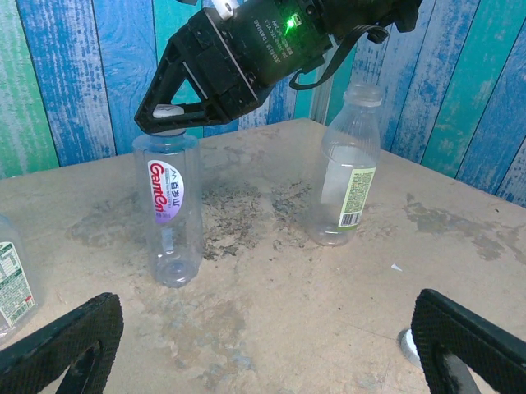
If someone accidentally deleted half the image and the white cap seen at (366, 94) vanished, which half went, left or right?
Right.

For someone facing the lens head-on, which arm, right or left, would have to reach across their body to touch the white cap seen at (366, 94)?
Right.

